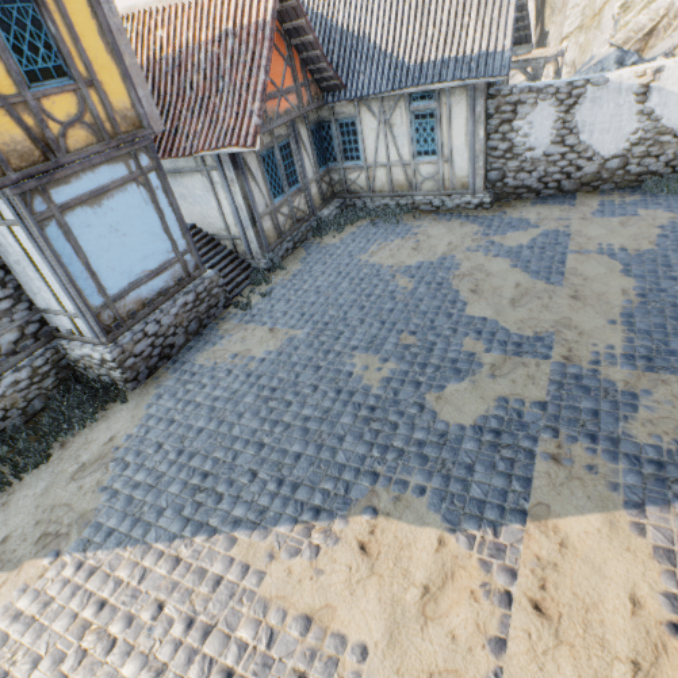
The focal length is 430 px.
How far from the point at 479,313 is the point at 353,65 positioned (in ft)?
28.4

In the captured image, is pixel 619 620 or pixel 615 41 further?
pixel 615 41

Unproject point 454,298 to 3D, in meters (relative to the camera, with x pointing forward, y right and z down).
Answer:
(9.42, 2.53, -0.87)

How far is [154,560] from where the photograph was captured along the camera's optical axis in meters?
5.66

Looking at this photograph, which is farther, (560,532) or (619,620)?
(560,532)

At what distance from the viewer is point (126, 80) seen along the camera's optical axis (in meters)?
8.50

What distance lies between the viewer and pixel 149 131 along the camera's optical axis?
355 inches

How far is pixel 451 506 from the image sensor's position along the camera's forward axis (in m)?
5.43

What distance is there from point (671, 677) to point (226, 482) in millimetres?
5538

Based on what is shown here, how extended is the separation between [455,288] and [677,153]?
796 centimetres

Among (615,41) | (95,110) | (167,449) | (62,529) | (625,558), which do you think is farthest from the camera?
(615,41)

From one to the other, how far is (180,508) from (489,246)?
30.1 feet

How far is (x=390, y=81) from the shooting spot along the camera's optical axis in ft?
39.9

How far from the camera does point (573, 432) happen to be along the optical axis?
5.98 metres

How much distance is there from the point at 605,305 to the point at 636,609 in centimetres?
571

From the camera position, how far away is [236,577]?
5.25m

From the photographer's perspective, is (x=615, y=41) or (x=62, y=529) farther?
(x=615, y=41)

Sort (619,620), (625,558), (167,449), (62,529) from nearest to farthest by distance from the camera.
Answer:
(619,620) → (625,558) → (62,529) → (167,449)

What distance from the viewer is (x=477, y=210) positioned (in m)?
13.2

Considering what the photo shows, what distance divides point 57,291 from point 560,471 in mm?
8888

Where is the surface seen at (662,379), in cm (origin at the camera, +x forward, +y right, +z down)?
(643, 497, 63)

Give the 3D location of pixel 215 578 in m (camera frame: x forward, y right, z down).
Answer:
(5.29, -1.51, 2.97)

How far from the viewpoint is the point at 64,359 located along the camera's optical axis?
9.24m
